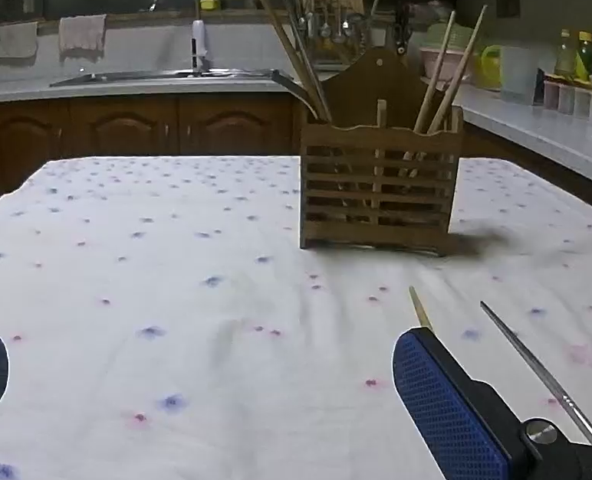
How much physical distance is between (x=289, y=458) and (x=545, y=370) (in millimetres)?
180

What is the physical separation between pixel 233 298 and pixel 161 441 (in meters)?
0.15

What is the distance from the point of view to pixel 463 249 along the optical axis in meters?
0.44

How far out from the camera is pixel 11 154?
1.33m

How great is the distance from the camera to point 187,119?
1.38 m

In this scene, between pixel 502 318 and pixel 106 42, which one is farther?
pixel 106 42

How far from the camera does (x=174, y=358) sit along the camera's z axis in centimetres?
27.8

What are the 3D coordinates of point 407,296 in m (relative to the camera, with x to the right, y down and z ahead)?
(0.088, 0.045, 0.364)

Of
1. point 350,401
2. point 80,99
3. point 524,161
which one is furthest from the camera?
point 80,99

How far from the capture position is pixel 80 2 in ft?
5.83

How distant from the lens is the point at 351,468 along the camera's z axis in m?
0.21

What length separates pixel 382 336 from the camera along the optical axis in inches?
12.42

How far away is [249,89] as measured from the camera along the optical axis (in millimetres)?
1358

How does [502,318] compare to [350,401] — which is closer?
[350,401]

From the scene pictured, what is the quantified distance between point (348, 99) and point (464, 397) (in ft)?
1.29

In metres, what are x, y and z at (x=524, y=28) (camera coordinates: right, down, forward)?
(0.894, -0.741, 1.493)

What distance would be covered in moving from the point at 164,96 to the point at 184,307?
1.16 metres

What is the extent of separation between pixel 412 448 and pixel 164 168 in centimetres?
53.6

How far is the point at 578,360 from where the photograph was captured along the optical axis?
0.28 metres

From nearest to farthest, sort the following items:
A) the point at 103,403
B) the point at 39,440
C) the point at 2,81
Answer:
the point at 39,440 → the point at 103,403 → the point at 2,81

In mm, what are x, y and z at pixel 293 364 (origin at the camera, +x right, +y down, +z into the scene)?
(0, 76, 283)

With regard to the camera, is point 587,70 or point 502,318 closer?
point 502,318

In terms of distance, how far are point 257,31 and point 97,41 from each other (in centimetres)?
66.4
